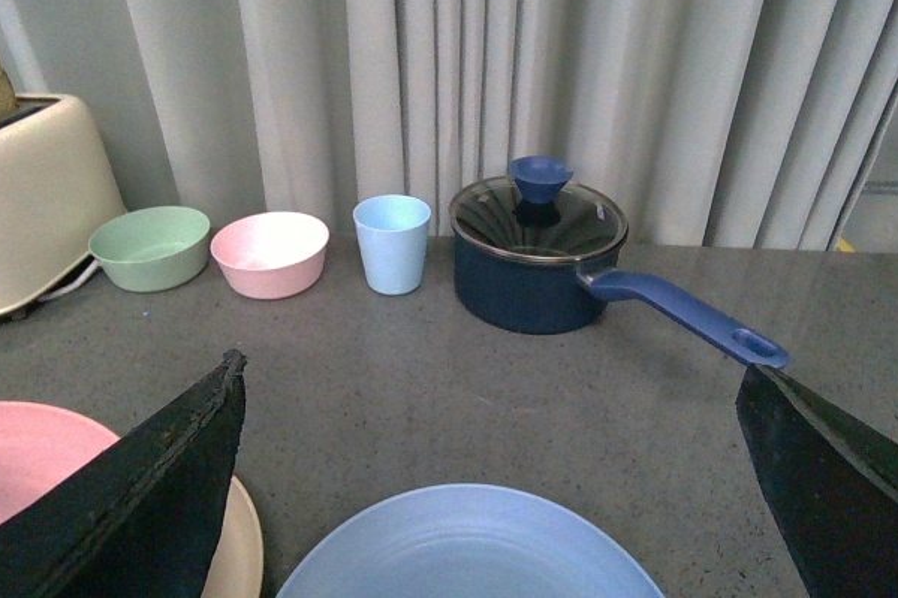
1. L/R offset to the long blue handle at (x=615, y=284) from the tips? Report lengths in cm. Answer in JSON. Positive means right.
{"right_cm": 13.6}
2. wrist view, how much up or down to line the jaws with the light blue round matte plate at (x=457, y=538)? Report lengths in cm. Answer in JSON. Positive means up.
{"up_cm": -26.3}
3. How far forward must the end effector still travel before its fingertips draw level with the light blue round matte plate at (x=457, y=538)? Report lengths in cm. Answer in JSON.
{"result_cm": 14.6}
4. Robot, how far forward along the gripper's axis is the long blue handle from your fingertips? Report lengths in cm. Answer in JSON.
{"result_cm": 33.2}
